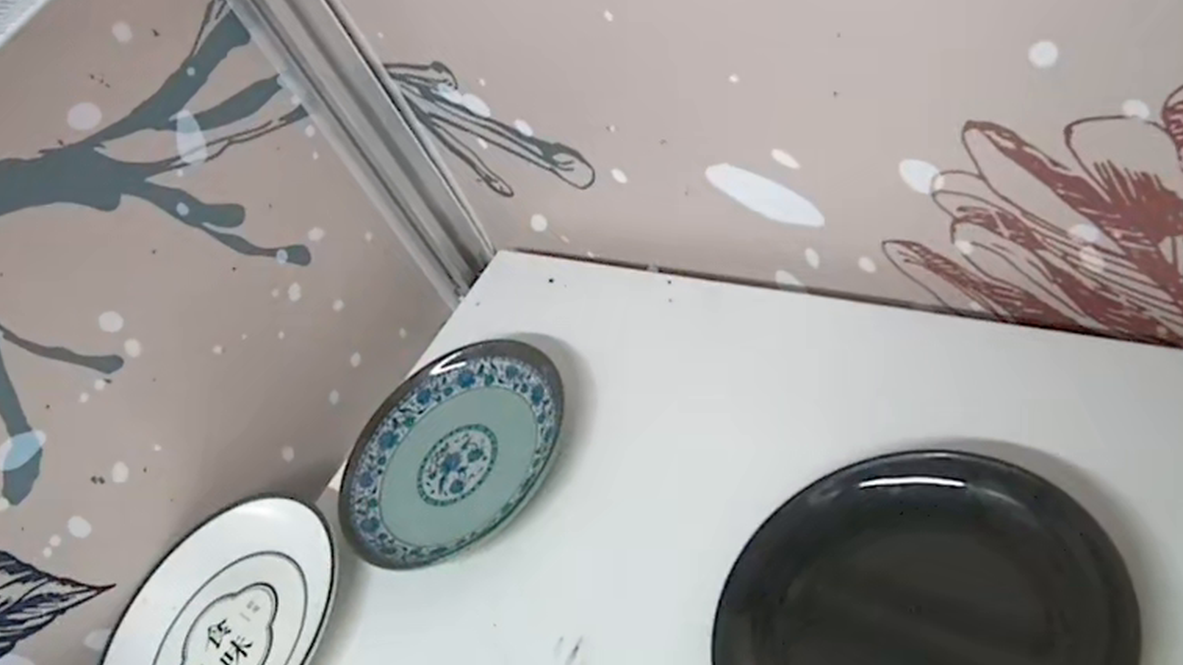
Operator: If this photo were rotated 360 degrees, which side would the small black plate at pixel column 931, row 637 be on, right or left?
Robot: right
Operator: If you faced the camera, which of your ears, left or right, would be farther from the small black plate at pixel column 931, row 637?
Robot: right
